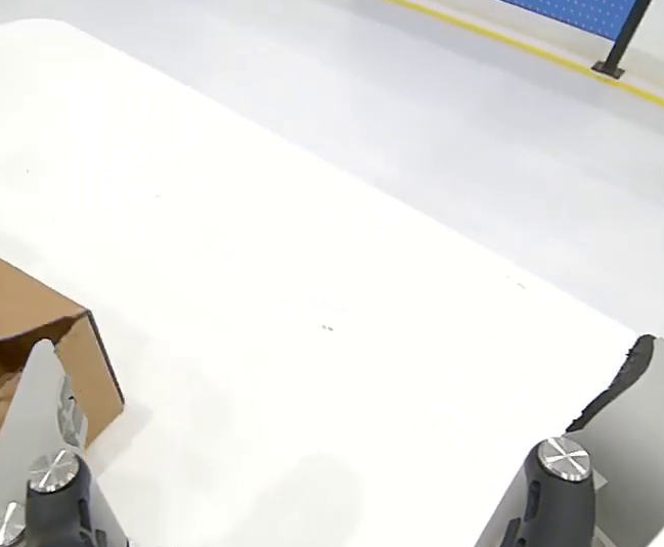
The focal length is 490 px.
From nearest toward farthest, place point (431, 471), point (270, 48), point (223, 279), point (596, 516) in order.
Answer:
1. point (596, 516)
2. point (431, 471)
3. point (223, 279)
4. point (270, 48)

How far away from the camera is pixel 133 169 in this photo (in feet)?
1.324

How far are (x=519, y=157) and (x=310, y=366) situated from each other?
1.636m

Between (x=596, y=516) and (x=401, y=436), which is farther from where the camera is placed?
(x=401, y=436)

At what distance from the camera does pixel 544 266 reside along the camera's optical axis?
4.534 ft

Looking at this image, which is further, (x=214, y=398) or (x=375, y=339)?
(x=375, y=339)

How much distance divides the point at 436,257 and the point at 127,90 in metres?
0.346

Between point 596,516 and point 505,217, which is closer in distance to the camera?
point 596,516

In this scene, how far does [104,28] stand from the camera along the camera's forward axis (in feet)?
6.750

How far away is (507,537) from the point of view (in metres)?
0.070

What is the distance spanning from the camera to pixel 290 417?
268 millimetres

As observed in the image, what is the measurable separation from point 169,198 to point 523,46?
8.059ft

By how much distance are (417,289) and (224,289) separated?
13.3 cm

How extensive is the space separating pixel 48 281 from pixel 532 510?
329mm

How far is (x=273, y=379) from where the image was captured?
0.283m

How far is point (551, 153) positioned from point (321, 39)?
110.2 cm

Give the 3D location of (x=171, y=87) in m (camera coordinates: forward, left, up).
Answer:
(0.498, 0.168, 0.183)

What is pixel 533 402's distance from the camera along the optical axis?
0.292m

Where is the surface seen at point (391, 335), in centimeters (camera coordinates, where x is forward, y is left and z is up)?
(31.5, -3.2, -4.3)

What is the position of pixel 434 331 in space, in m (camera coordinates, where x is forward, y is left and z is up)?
(0.322, -0.061, -0.041)

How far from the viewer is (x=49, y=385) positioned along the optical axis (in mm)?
101

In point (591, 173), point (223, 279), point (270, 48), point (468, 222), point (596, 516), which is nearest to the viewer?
point (596, 516)

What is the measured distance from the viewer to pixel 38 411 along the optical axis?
0.095 m
